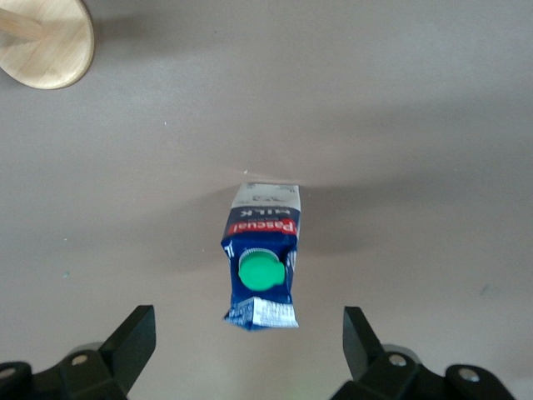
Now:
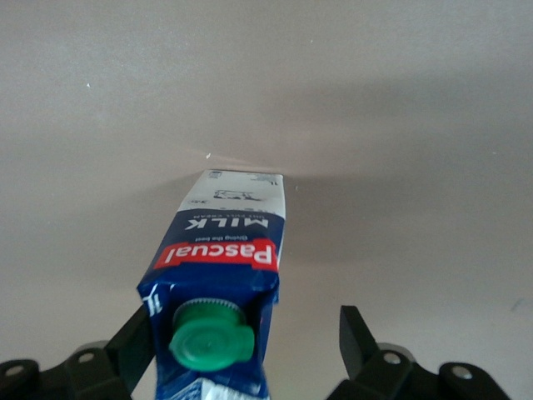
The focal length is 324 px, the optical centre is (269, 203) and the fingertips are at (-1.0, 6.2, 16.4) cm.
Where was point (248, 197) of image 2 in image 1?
[275, 199]
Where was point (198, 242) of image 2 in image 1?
[250, 221]
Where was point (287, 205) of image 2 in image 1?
[302, 205]
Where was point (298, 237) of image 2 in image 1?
[309, 233]
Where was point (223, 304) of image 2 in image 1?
[266, 251]
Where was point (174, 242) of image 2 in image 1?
[235, 221]
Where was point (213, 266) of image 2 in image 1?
[260, 232]
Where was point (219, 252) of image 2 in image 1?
[263, 225]
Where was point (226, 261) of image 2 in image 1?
[267, 230]
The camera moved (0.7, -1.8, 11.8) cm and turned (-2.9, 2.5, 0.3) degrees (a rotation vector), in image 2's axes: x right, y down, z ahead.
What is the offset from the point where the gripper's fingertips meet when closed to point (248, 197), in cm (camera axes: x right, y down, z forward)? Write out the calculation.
Same point in image 1: (275, 199)
Lens distortion: small
With the camera's turn undone = (275, 199) rotated by (2.9, -2.5, -0.3) degrees = (261, 183)
Shift in y = 183 - 197 = -14 px
Pixels from centre = 183 - 203 = -20 px
Depth = (focal length * move down - pixels from centre * move ahead) / shift = (324 * (-1.8) - (-20) * 11.8) / (-14) = (-583.2 - (-236)) / (-14) = -347.2 / (-14) = 24.8 cm
Right of the camera = (x - centre x) * depth / focal length = (248 - 269) * 24.8 / 324 = -1.6 cm
Down from the camera = (y - centre y) * depth / focal length = (197 - 203) * 24.8 / 324 = -0.5 cm
Offset = (right, down, depth) - fingertips = (-1.6, -0.5, 24.8) - (-1.0, 6.2, 16.4) = (-0.6, -6.7, 8.4) cm
Would the fingertips close on that exact spot? no
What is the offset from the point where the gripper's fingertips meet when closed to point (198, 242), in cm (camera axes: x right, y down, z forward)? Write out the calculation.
Same point in image 1: (250, 221)
Lens distortion: small
With the camera's turn undone = (250, 221) rotated by (2.9, -2.5, -0.3) degrees = (236, 205)
Shift in x = 236 - 198 = 38 px
Pixels from centre = 236 - 269 = -33 px
Depth = (focal length * move right - pixels from centre * move ahead) / shift = (324 * 0.7 - (-33) * 11.8) / 38 = (226.8 - (-389.4)) / 38 = 616.2 / 38 = 16.2 cm
Right of the camera = (x - centre x) * depth / focal length = (198 - 269) * 16.2 / 324 = -3.6 cm
Down from the camera = (y - centre y) * depth / focal length = (242 - 203) * 16.2 / 324 = 1.9 cm
Offset = (right, down, depth) - fingertips = (-3.6, 1.9, 16.2) - (-1.0, 6.2, 16.4) = (-2.6, -4.3, -0.2) cm
Would the fingertips close on that exact spot? no
